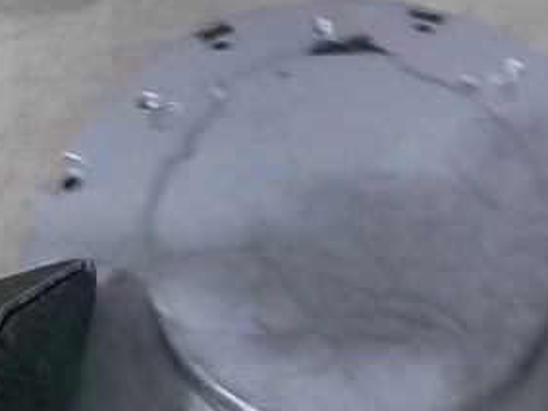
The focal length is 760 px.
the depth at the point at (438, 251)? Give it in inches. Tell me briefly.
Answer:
The depth at the point at (438, 251) is 3.9 inches.
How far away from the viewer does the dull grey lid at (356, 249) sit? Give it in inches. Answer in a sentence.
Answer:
From the lens, the dull grey lid at (356, 249) is about 4.0 inches away.
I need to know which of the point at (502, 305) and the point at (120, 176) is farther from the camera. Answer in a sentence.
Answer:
Between the point at (502, 305) and the point at (120, 176), the more distant from the lens is the point at (120, 176).
